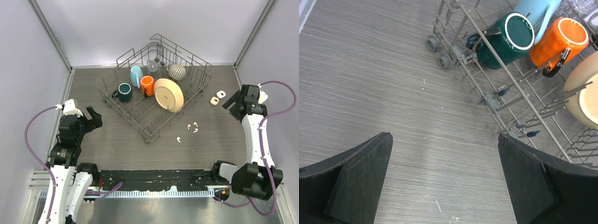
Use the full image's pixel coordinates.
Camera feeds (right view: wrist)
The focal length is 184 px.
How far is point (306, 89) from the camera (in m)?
0.32
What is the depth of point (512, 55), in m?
0.34
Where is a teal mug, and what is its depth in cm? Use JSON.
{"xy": [509, 39], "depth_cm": 31.5}
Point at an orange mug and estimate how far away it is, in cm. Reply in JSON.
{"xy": [558, 42], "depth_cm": 36.6}
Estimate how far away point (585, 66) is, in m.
0.37
